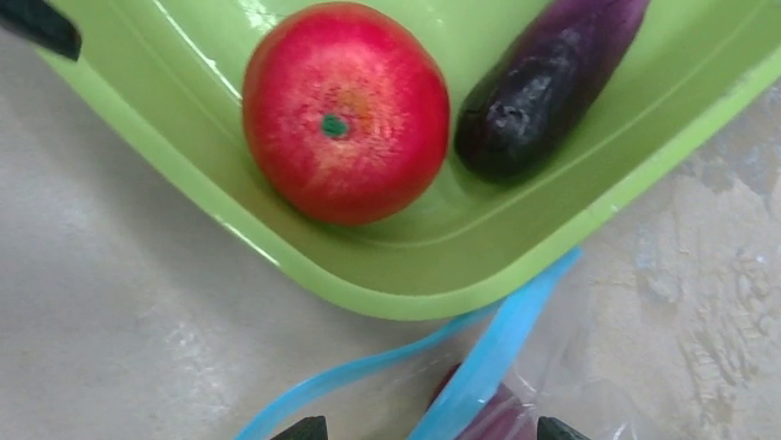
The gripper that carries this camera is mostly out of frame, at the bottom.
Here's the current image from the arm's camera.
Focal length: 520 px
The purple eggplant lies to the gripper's right.
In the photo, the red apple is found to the left of the gripper.
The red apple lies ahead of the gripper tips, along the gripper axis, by 0.075 metres.
